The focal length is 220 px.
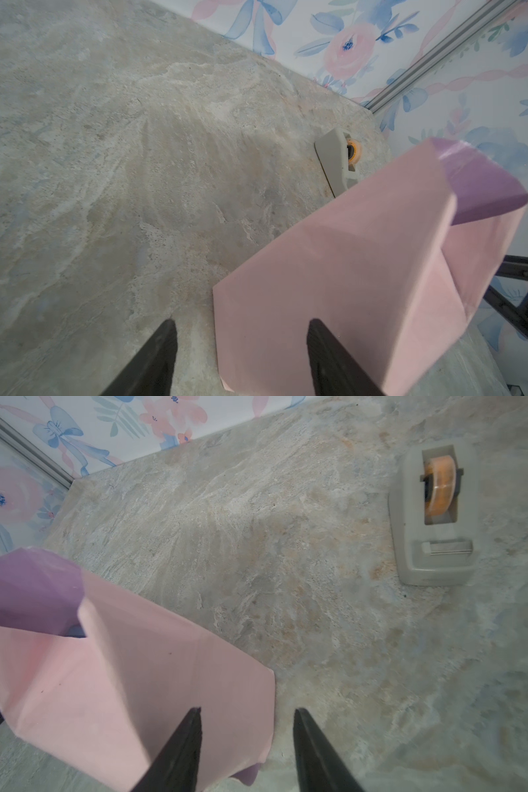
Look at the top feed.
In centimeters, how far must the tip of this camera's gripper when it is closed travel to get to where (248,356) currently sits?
7.3

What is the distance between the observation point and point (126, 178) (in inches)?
7.98

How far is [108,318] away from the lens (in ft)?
0.51

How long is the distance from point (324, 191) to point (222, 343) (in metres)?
0.28

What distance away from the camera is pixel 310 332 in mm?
89

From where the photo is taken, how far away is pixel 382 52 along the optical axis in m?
0.61

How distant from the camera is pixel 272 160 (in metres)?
0.35

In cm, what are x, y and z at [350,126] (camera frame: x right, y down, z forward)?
(21.3, -16.9, 58.5)

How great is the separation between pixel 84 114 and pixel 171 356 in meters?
0.23

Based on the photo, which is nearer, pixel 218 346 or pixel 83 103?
pixel 218 346

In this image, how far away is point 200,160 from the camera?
10.34 inches

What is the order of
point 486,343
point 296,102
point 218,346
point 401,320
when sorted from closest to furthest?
1. point 401,320
2. point 218,346
3. point 296,102
4. point 486,343

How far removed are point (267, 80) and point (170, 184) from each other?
0.30 metres

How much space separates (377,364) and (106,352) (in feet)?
0.56

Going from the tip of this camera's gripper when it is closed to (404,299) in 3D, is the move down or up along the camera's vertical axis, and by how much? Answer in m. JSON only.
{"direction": "up", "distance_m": 0.020}

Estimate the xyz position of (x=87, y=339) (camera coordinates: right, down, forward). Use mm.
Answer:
(-124, 92, 143)

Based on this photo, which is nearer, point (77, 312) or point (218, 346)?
point (77, 312)

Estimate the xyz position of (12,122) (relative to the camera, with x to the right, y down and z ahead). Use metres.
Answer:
(-0.207, -0.058, 0.166)

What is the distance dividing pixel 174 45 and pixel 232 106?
0.12 meters

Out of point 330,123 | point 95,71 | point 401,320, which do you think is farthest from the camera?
point 330,123

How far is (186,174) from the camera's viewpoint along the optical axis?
0.802ft

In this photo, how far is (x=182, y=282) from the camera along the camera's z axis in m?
0.20

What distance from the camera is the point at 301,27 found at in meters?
0.48

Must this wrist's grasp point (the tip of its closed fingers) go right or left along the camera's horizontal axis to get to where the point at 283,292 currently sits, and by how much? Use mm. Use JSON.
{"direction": "right", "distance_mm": 20}

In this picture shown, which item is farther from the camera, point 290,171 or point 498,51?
point 498,51

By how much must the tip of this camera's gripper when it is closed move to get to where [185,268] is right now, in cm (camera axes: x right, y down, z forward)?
(-6.5, 1.0, 11.0)

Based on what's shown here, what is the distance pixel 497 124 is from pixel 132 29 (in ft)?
2.55
